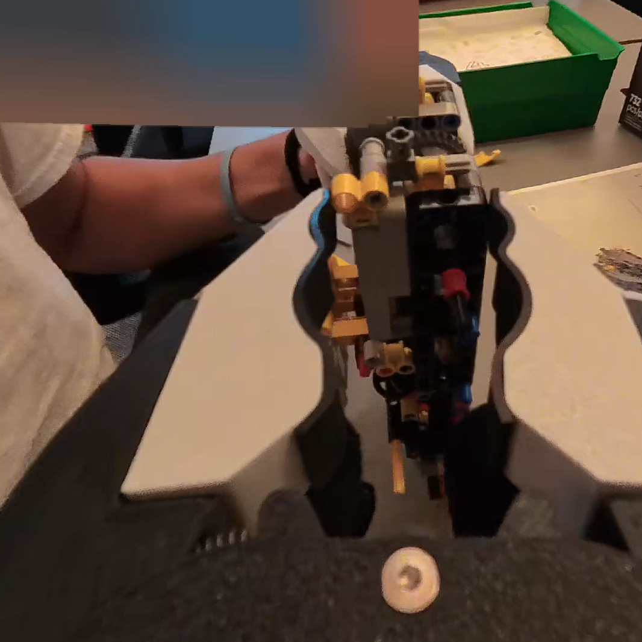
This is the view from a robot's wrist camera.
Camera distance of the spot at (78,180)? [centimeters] 46.6
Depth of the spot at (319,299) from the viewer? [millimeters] 106
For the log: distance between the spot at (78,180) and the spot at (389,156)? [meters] 0.415
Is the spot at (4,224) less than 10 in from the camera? No.
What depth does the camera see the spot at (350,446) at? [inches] 13.5
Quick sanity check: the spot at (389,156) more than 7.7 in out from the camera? No.
